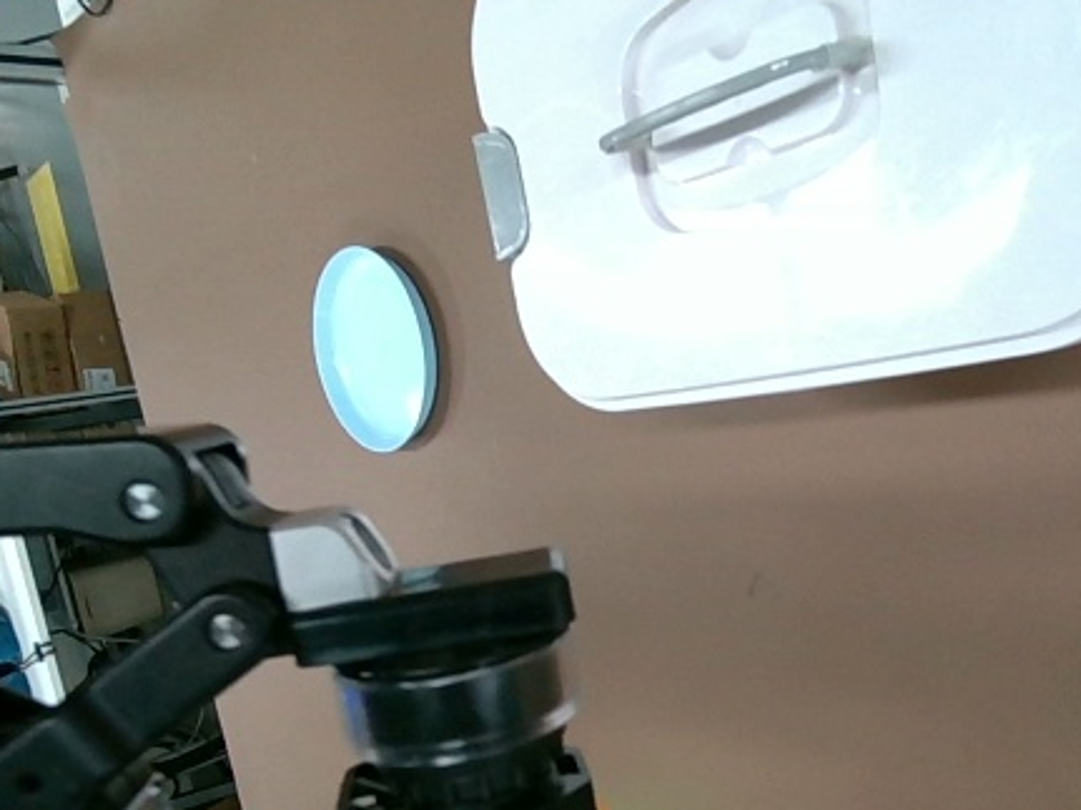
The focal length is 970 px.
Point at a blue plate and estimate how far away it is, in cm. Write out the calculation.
Position in the image: (374, 327)
Edges: (376, 254), (376, 450)
Size in the image = 450 − 254 = 196 px
Actual size ≈ 17.6 cm
Depth = focal length × actual size ÷ size in the image = 970 × 17.6 ÷ 196 = 87.1 cm
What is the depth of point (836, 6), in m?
0.356
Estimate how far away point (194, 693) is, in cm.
12.6
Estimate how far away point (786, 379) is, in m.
0.409
